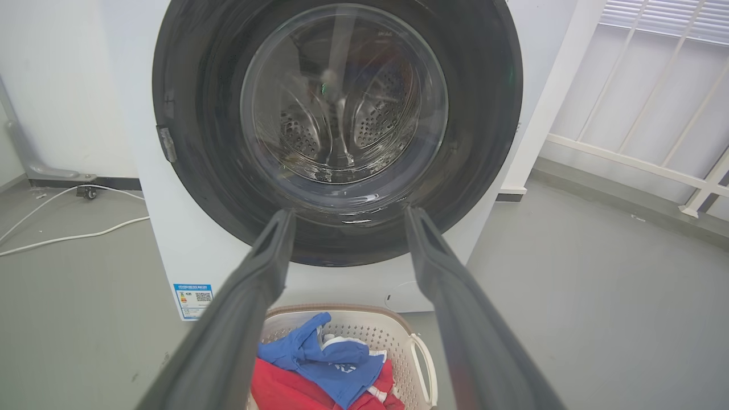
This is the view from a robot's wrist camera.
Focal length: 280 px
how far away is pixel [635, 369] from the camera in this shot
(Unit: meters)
0.648 meters

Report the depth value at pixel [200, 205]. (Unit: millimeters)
415 millimeters

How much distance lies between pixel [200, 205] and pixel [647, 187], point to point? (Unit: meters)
2.072 meters

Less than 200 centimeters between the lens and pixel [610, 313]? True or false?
true

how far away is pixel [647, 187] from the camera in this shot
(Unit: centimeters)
144.7 centimeters

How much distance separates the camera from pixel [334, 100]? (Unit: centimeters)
43.8 centimeters

